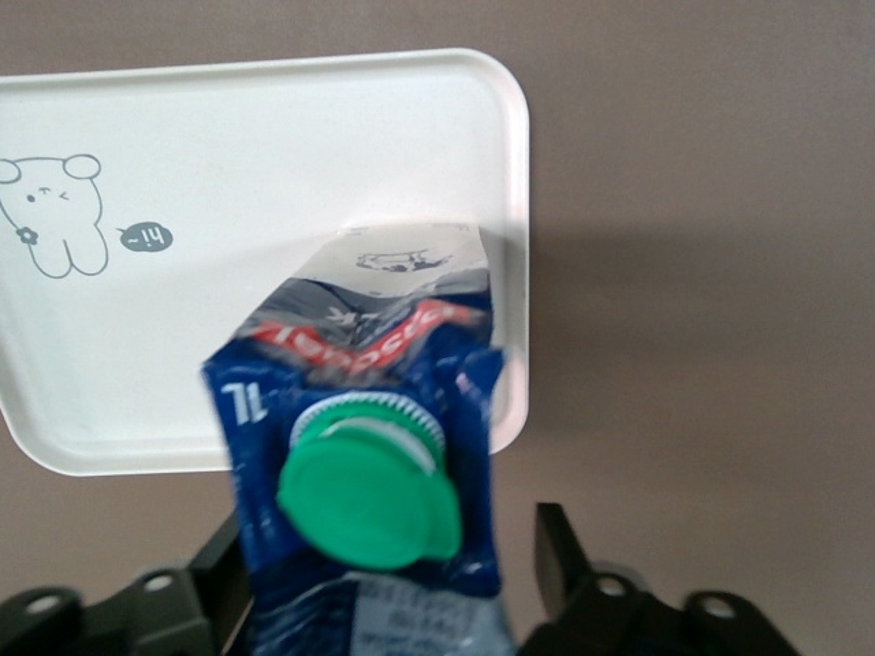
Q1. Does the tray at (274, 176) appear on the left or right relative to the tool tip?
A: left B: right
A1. A

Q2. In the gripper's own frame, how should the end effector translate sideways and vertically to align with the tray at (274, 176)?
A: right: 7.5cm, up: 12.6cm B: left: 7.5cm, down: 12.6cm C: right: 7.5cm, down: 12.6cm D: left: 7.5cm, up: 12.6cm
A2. D

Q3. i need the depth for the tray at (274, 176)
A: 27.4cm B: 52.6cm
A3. A

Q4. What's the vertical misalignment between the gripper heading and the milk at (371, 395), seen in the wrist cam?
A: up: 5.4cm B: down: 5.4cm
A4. A

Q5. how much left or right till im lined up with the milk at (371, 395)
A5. left: 0.3cm

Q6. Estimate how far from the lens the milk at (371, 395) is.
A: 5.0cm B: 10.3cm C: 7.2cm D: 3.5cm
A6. B

